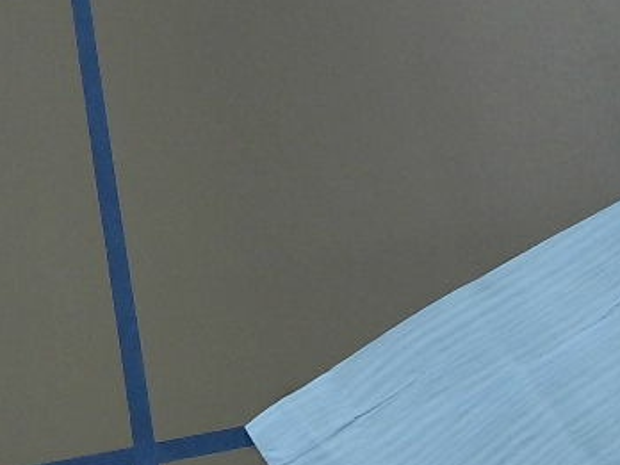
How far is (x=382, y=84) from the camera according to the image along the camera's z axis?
0.46 meters

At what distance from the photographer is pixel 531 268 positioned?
422 millimetres

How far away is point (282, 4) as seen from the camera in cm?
46.9

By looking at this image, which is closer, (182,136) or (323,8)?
(182,136)

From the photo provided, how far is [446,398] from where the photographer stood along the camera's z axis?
15.54 inches

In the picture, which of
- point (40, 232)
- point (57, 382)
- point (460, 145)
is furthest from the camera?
point (460, 145)

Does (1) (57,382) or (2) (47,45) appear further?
(2) (47,45)

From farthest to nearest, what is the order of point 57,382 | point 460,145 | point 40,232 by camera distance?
point 460,145 > point 40,232 > point 57,382

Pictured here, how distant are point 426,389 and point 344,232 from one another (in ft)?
0.29

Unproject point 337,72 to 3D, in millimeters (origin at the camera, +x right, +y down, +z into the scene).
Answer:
(15, -86, 457)

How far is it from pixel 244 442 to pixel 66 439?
0.08 meters

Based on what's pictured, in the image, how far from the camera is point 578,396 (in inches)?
15.73

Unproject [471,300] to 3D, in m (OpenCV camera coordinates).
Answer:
(0.080, 0.034, 0.413)

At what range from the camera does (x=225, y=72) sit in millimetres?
451

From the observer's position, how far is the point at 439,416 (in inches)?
15.41

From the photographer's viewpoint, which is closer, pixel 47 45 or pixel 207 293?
pixel 207 293

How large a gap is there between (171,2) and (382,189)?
0.16 metres

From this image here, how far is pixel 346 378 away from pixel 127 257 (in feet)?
0.41

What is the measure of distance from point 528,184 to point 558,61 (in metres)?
0.08

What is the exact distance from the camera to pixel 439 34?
470mm

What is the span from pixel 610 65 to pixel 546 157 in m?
0.07

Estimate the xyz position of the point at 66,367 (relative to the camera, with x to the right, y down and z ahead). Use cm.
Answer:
(-11.6, 6.4, 38.7)

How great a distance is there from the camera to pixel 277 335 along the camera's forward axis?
0.40 metres
